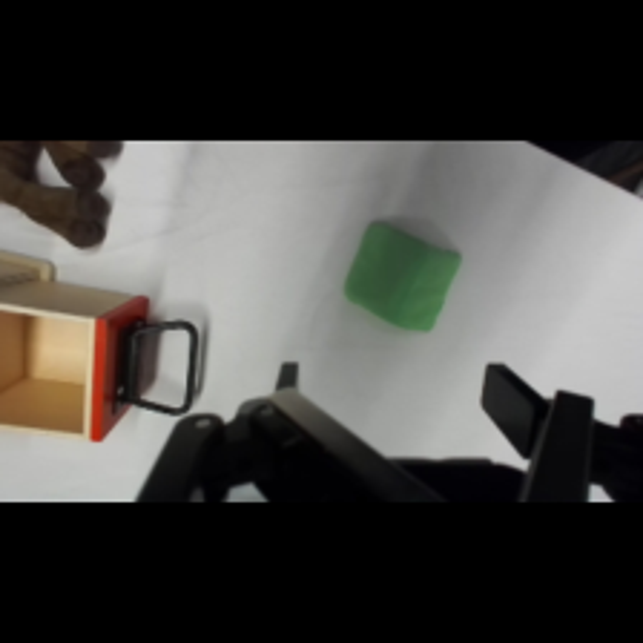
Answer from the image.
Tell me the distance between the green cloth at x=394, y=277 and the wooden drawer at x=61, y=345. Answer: 35.1 centimetres
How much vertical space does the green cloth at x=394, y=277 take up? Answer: 4.5 centimetres
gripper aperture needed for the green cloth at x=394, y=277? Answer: 9.1 centimetres
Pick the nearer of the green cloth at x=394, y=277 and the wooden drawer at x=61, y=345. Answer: the green cloth
